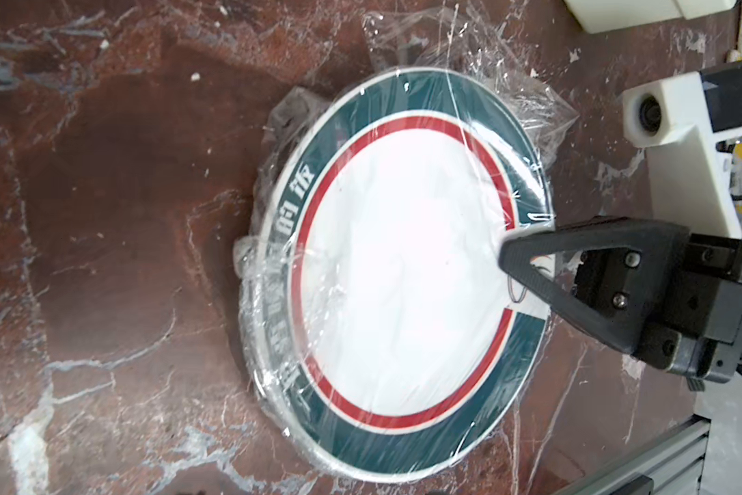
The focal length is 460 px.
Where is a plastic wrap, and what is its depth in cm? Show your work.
Location: (392, 331)
Endpoints: (365, 479), (427, 12)
Size in pixels = √((427 - 365)² + (479 - 12)²) = 471 px
Real size ≈ 21.1 cm
Distance = focal length × real size / size in pixels = 460 × 21.1 / 471 = 20.6 cm
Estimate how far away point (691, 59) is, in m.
0.429
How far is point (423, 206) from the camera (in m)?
0.221
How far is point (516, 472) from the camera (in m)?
0.337
